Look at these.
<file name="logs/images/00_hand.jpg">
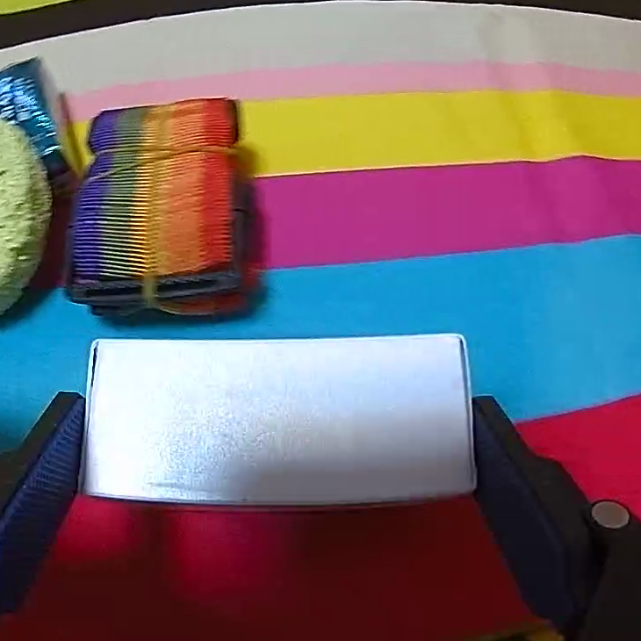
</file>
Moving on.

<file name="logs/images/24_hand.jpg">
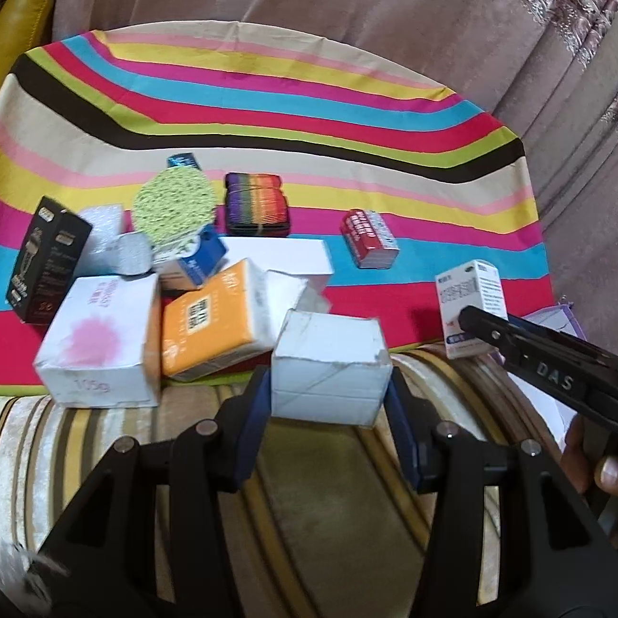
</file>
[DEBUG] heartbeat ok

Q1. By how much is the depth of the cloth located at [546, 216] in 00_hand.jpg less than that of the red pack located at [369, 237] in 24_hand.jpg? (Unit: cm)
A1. 7.6 centimeters

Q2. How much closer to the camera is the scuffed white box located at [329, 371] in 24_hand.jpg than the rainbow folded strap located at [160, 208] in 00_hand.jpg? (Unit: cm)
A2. 6.2 centimeters

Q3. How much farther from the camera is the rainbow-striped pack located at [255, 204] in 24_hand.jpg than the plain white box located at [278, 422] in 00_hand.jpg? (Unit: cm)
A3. 13.7 centimeters

